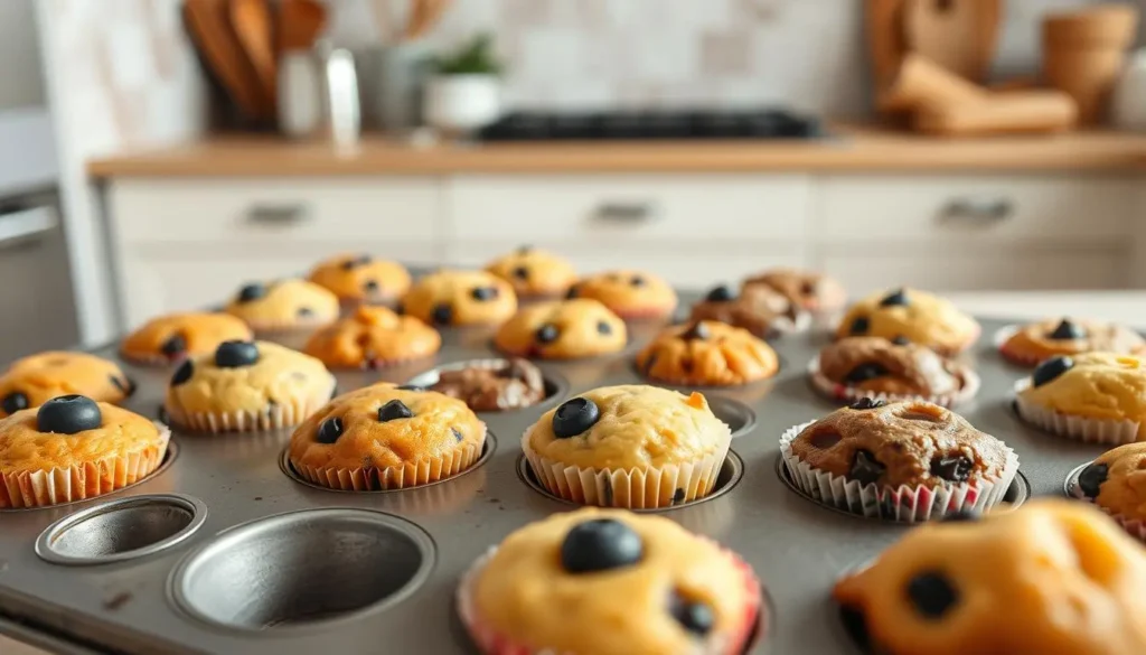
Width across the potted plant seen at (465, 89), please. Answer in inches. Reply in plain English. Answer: Edge to edge, the potted plant seen at (465, 89) spans 5.3 inches.
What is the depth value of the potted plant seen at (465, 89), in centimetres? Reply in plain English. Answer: Relative to the camera, the potted plant seen at (465, 89) sits at a depth of 281.3 centimetres.
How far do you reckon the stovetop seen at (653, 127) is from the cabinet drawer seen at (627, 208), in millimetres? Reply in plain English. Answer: Going straight from the stovetop seen at (653, 127) to the cabinet drawer seen at (627, 208) covers 205 millimetres.
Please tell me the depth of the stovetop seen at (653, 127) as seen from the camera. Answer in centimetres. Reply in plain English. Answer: The distance from the camera to the stovetop seen at (653, 127) is 265.6 centimetres.
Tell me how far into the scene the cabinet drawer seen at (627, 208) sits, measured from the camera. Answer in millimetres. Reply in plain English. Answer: In this image, the depth of the cabinet drawer seen at (627, 208) is roughly 2526 millimetres.
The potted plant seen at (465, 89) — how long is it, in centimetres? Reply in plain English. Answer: The length of the potted plant seen at (465, 89) is about 19.1 centimetres.
